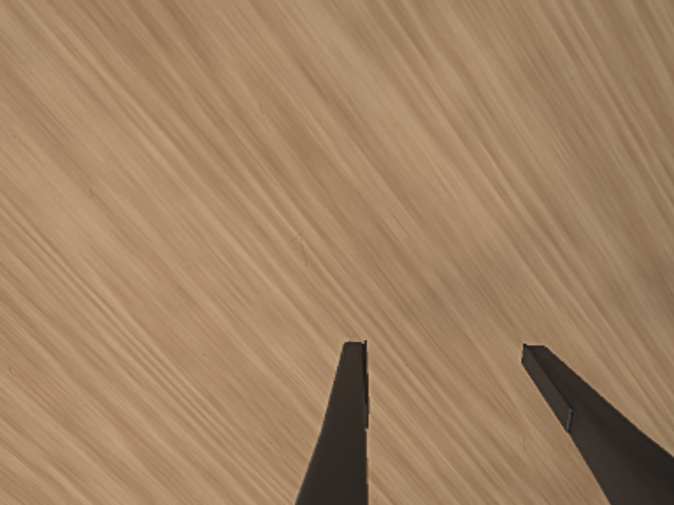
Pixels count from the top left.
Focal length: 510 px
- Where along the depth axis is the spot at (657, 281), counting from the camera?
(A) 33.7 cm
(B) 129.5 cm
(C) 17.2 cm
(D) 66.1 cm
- (C)
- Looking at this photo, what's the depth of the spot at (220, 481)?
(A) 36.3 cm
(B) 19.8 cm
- (B)
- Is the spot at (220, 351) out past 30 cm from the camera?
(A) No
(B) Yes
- (A)
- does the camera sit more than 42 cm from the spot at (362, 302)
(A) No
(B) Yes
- (A)
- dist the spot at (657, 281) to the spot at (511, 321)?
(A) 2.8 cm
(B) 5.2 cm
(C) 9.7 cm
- (B)
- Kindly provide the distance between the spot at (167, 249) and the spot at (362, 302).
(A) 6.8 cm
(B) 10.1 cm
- (A)
